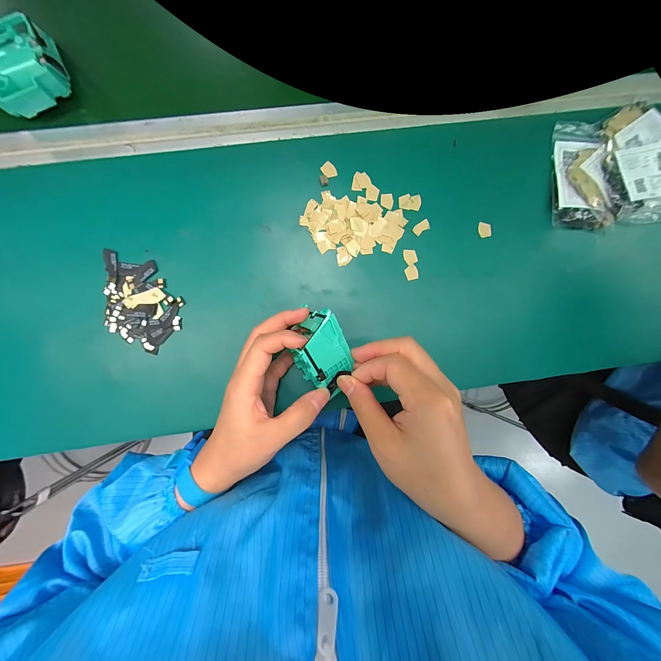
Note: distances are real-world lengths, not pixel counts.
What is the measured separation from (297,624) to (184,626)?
0.073 meters

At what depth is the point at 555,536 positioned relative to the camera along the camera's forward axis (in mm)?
218

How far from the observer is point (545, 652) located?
14.5 centimetres

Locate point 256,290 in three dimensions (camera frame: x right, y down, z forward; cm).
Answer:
(-8.2, -4.5, 30.7)

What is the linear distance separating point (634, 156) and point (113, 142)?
1.872 ft

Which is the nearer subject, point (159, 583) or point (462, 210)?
point (159, 583)

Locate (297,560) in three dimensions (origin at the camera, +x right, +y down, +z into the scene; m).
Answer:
(-0.020, 0.142, 0.172)

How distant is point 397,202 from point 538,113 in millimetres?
190

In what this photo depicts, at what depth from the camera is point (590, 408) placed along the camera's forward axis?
446mm

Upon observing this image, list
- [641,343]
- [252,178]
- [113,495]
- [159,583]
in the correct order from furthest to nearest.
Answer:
[641,343]
[252,178]
[113,495]
[159,583]

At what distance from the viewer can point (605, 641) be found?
16.5cm

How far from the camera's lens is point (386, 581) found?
0.595 feet

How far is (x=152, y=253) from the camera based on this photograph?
0.298m

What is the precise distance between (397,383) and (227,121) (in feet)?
1.072

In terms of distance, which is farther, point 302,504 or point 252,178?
point 252,178

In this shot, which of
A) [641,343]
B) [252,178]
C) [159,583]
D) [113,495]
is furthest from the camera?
[641,343]

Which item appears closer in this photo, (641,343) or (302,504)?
(302,504)

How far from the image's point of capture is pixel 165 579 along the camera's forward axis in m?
0.183

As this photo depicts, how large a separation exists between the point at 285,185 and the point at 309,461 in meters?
0.285

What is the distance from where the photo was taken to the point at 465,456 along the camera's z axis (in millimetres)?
194

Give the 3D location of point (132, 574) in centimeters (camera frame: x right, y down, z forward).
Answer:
(-13.4, 16.5, 18.8)

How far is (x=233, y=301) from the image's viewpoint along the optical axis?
0.306 m

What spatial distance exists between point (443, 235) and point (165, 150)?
12.45 inches
